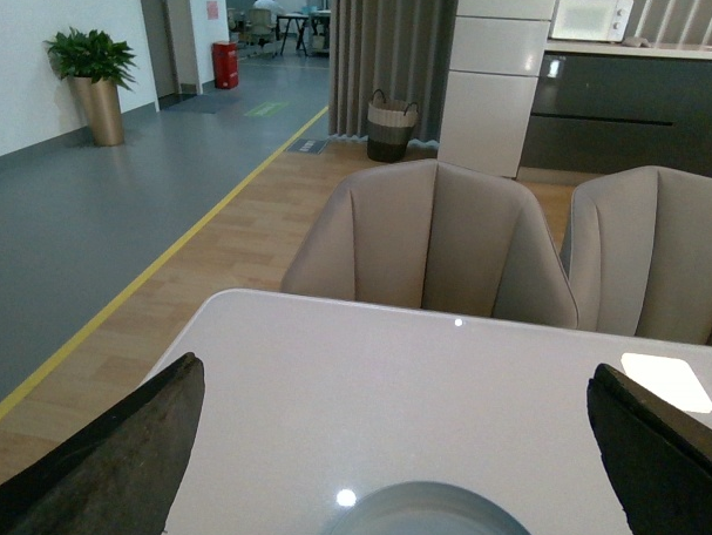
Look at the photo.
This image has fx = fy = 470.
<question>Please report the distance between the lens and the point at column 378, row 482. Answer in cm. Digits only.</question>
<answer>46.7</answer>
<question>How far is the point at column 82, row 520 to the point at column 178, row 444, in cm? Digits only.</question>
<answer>2.6</answer>
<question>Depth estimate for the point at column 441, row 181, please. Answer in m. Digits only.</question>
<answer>0.782</answer>
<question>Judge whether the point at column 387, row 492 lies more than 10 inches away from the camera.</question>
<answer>yes</answer>
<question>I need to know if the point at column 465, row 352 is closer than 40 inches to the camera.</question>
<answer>yes</answer>
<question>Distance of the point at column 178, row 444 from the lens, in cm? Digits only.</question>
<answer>8.7</answer>
